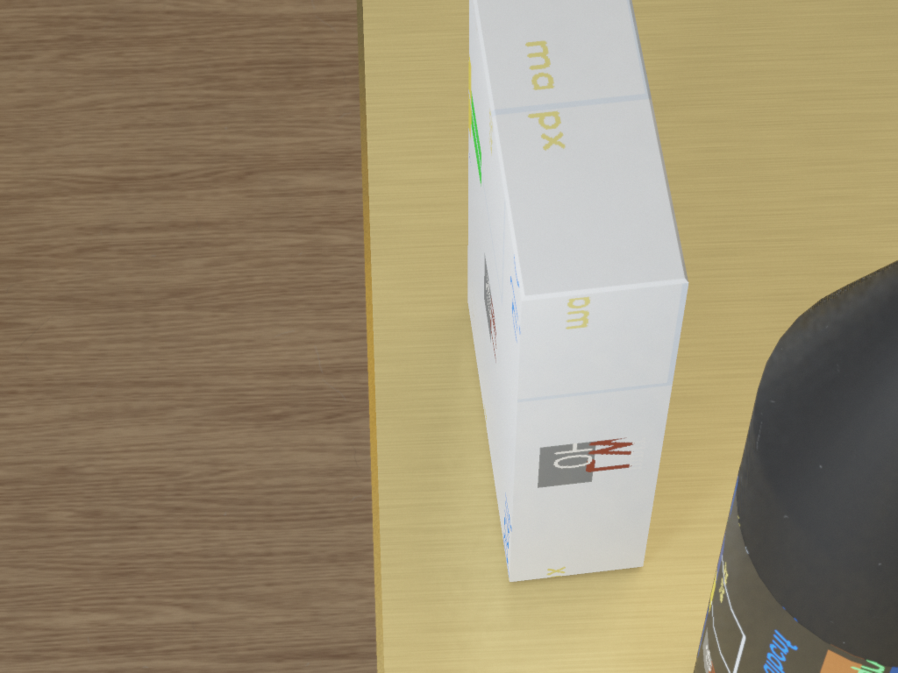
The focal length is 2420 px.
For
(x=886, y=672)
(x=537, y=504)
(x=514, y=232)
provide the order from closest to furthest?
(x=886, y=672), (x=514, y=232), (x=537, y=504)

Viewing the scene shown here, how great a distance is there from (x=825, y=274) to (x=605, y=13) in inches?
6.94

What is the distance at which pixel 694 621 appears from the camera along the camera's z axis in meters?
0.67

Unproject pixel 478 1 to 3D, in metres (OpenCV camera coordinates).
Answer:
(0.007, -0.080, 0.580)

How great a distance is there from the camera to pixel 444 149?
2.455ft

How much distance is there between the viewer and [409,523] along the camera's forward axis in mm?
686

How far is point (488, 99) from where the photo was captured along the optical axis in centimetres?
57.0

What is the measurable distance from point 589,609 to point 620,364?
4.82 inches

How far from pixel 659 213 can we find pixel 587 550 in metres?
0.14

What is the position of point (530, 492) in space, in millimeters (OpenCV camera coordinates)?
(21, 40, 627)

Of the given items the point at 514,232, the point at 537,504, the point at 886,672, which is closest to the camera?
the point at 886,672

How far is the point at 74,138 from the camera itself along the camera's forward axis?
175.8cm

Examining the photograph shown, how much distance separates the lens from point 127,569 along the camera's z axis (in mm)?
1591

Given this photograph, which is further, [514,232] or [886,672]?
[514,232]

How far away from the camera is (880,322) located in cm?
45.3

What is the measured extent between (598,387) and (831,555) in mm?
115

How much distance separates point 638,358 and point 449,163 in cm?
19.0

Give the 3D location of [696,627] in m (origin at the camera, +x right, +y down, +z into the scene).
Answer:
(0.069, 0.081, 0.670)

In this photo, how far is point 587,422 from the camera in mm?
596

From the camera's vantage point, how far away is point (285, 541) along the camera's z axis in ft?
5.25

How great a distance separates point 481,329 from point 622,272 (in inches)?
5.49

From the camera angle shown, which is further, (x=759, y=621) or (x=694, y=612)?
(x=694, y=612)
